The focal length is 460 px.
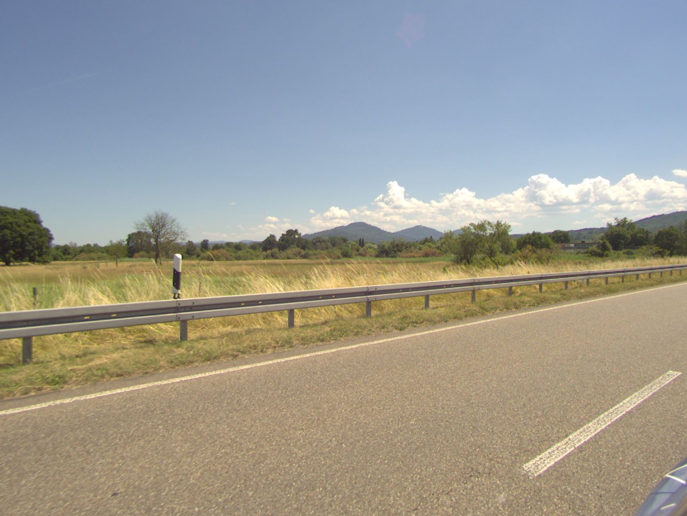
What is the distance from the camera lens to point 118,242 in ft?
253

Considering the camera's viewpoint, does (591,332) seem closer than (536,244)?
Yes

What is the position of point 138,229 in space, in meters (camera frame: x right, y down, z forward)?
(-34.26, -4.65, 74.35)

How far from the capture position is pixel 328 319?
28.4 ft

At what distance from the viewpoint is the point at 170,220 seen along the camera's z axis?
251ft

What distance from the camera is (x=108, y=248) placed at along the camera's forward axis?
76.9 meters

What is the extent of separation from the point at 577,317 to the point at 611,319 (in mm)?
614

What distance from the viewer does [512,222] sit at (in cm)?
5465

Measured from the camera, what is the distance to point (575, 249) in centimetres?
4762

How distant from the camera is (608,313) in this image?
10.9m

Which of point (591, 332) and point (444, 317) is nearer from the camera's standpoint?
point (591, 332)

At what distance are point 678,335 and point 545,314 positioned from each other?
107 inches

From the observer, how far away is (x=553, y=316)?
34.5 ft

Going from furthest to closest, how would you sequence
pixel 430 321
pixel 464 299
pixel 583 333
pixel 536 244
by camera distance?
pixel 536 244 > pixel 464 299 > pixel 430 321 > pixel 583 333

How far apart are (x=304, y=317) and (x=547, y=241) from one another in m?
43.0

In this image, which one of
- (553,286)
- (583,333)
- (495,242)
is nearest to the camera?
(583,333)

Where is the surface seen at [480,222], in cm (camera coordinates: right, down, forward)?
(1602, -404, 5519)

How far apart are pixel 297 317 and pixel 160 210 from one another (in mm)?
73140

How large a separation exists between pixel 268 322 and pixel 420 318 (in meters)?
3.10

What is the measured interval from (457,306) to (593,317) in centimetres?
287

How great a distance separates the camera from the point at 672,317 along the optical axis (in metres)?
10.3

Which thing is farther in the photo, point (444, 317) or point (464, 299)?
point (464, 299)

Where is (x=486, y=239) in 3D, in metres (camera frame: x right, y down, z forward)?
(16.94, -2.13, 56.04)
